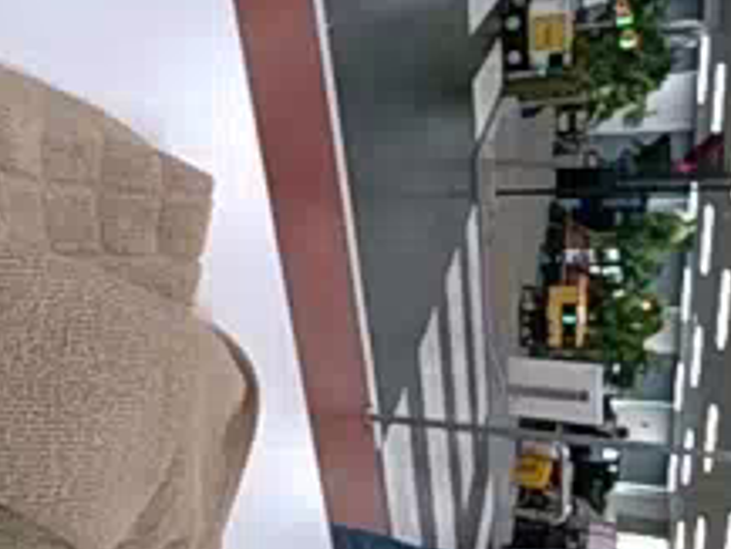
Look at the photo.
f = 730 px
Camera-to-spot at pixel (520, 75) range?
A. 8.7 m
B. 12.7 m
A

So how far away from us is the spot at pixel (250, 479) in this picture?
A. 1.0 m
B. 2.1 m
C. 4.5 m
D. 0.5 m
D

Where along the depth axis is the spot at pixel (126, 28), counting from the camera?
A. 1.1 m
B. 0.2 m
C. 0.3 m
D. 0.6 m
C

